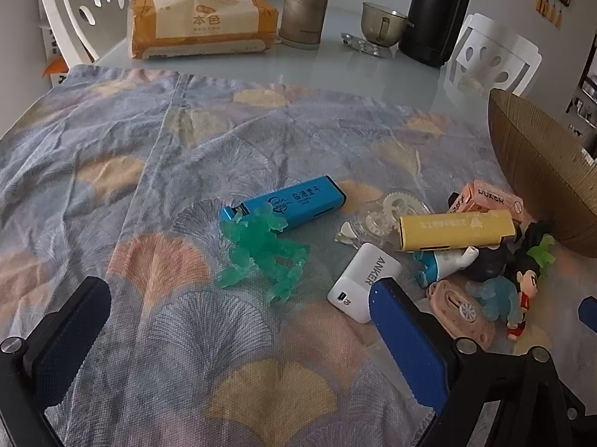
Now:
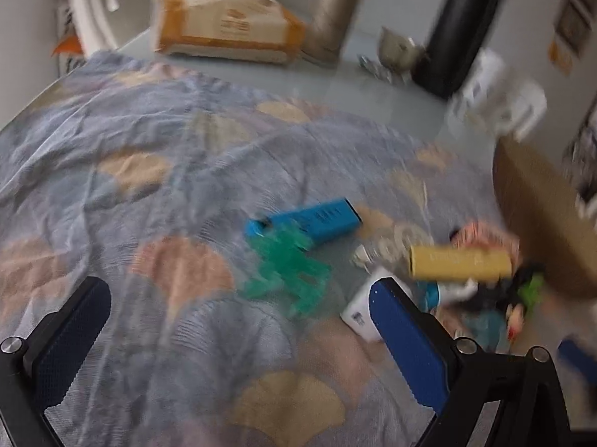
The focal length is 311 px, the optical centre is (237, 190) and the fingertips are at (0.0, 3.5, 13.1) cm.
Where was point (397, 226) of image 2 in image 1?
[386, 197]
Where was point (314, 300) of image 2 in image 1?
[292, 283]
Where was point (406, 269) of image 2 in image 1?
[397, 242]
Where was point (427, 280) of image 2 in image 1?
[421, 251]
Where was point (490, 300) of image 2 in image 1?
[495, 264]
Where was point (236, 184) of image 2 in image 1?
[211, 175]
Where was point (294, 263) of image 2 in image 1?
[268, 247]
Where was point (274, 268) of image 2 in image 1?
[248, 254]
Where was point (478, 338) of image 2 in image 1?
[485, 309]
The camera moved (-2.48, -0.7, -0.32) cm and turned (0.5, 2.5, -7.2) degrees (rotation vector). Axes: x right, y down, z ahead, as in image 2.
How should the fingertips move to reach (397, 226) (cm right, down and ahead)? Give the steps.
Same point in image 1: (386, 197)
Lens distortion: too large to triangulate
Estimated depth ≈ 20.5 cm
Right of the camera ≈ 11.8 cm
Down from the camera ≈ 2.6 cm
From the fingertips = (right, down, depth) - fingertips = (11.8, 2.6, 20.5) - (0.0, 3.5, 13.1) = (11.8, -0.9, 7.4) cm
Between the fingers? no
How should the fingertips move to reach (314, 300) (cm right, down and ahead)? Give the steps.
Same point in image 1: (292, 283)
Lens distortion: too large to triangulate
Estimated depth ≈ 14.5 cm
Right of the camera ≈ 3.9 cm
Down from the camera ≈ 5.5 cm
From the fingertips = (right, down, depth) - fingertips = (3.9, 5.5, 14.5) - (0.0, 3.5, 13.1) = (3.9, 2.0, 1.4) cm
Between the fingers? no
